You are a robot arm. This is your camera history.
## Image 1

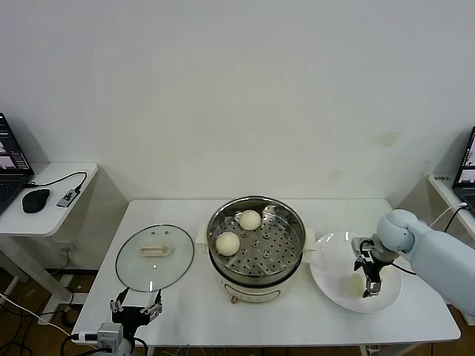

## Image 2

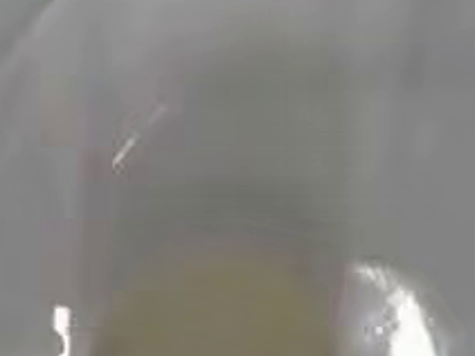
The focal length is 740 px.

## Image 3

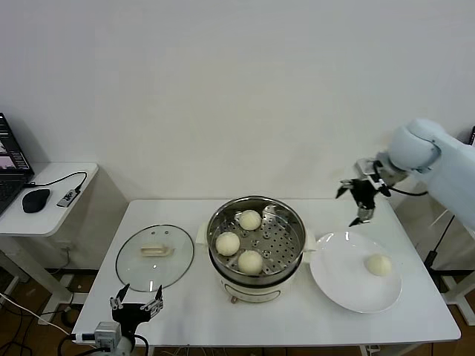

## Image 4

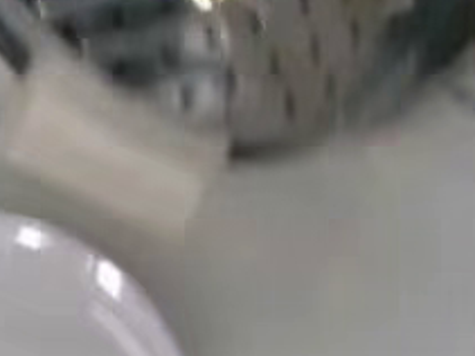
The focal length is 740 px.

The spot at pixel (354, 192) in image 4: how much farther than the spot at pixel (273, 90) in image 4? 165 millimeters
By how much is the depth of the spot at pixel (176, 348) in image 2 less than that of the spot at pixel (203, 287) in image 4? 259 millimeters
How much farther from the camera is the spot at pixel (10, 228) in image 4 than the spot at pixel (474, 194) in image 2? 194 millimeters
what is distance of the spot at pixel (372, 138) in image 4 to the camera 547 millimeters
